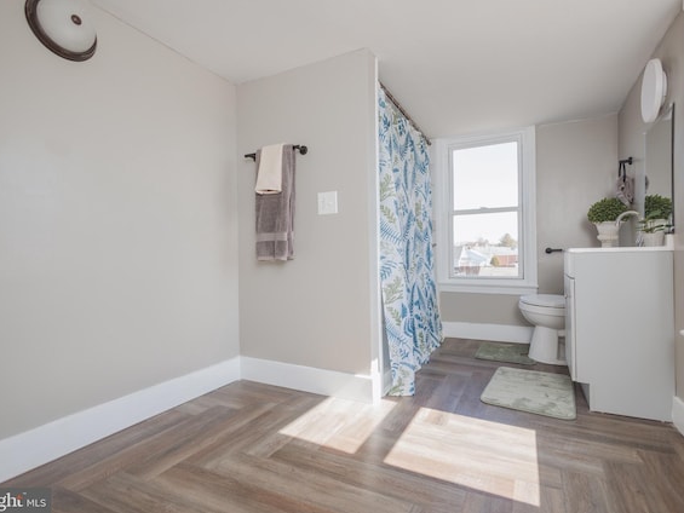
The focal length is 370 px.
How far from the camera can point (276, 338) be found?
94.9 inches

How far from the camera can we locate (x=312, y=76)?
224 centimetres

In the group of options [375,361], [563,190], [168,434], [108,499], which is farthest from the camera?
[563,190]

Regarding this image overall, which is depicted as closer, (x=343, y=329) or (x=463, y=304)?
(x=343, y=329)

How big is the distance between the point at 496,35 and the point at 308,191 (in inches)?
52.8

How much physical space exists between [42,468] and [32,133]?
4.49ft

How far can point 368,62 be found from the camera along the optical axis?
6.84 feet

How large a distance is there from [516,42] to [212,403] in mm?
2658

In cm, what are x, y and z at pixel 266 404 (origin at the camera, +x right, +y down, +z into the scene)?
(-43, 85, 210)

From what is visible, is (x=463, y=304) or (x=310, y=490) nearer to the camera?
(x=310, y=490)

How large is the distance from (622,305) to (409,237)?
4.50 ft

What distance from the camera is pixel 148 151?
200 centimetres

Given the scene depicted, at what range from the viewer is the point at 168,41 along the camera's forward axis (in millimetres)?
2043

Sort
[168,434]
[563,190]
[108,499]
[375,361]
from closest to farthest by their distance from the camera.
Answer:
[108,499]
[168,434]
[375,361]
[563,190]

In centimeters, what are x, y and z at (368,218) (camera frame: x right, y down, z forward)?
(15, -22, 208)

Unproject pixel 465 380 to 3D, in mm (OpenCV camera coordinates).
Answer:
(822, 825, 2404)

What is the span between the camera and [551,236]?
10.4 feet

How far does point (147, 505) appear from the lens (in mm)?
1283

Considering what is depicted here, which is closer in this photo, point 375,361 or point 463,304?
point 375,361

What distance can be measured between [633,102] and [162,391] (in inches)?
139

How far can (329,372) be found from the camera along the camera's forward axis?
2212mm

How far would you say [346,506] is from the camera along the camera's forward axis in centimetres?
124

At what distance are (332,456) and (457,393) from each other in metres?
0.97
